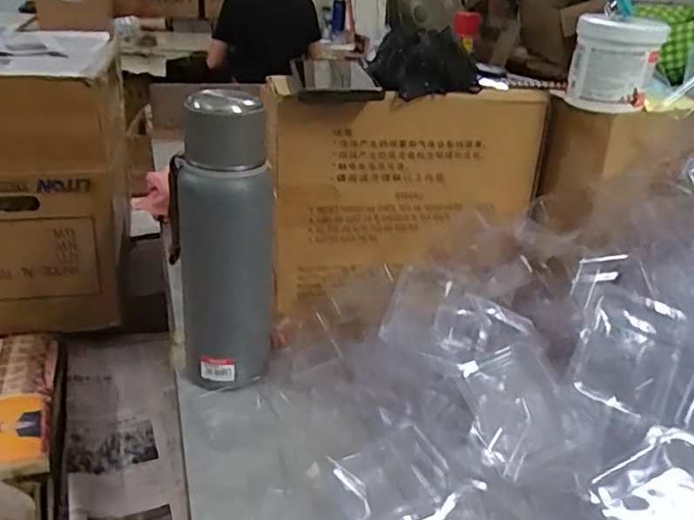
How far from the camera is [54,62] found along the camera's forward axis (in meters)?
1.14

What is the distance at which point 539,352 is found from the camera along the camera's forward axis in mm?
513

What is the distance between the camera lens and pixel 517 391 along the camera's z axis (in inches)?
19.56

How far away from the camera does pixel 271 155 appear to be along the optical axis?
611 mm

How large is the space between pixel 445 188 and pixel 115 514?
696mm

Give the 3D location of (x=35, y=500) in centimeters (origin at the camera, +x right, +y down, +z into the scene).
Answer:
(-46.0, 35.5, 90.5)

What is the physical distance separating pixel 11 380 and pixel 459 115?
87.0 centimetres

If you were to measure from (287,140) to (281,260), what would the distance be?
0.14 metres

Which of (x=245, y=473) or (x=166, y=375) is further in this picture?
(x=166, y=375)

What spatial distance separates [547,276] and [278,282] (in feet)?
0.92

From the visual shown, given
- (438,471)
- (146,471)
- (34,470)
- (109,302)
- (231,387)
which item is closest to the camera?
(438,471)

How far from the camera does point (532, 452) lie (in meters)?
0.49

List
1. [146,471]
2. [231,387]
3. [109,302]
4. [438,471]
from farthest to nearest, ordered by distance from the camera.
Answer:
1. [109,302]
2. [146,471]
3. [231,387]
4. [438,471]

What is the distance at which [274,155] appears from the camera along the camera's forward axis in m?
0.61

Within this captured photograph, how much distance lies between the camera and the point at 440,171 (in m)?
0.64

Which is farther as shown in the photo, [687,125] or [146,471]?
[146,471]

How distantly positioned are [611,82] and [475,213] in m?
0.18

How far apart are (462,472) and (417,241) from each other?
0.842 feet

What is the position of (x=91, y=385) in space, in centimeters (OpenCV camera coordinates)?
(-49.3, 24.3, 118.3)

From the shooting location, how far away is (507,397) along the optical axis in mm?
498

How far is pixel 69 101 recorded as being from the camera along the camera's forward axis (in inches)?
38.34

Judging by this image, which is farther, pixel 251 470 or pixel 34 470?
pixel 34 470

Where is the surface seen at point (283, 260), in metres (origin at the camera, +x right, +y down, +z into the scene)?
(-0.068, 0.000, 0.663)
